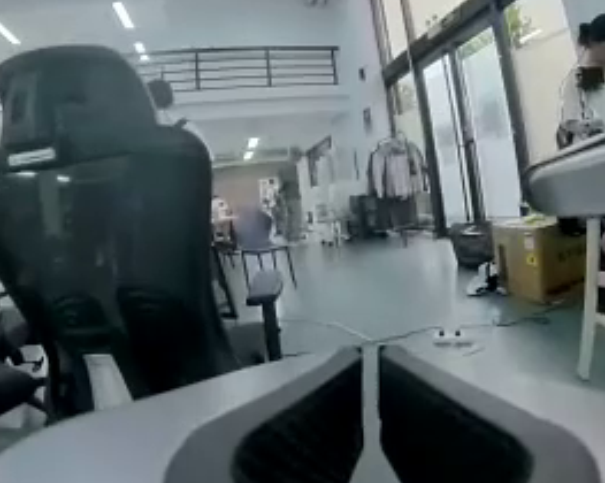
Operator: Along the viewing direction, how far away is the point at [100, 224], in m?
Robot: 0.56
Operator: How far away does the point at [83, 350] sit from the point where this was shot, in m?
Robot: 0.60
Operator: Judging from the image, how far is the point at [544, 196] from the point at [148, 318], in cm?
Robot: 68
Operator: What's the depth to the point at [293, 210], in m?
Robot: 5.34
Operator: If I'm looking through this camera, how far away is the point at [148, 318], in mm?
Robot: 656
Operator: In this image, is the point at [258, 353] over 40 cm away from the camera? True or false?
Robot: true
